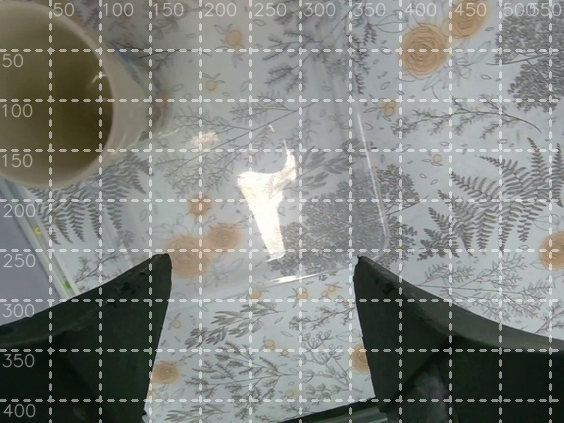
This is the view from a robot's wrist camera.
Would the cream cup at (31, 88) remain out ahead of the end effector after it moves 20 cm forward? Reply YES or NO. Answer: NO
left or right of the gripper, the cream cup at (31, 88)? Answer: My answer: left.
